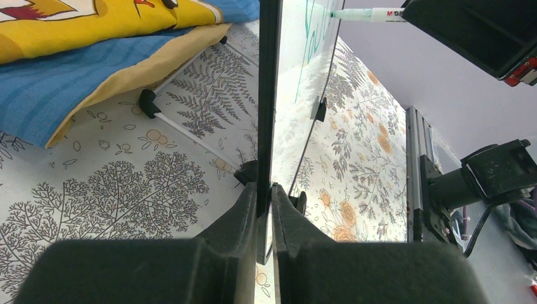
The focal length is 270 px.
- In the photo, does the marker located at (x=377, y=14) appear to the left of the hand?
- No
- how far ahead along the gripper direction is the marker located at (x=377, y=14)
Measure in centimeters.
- 13.4 cm
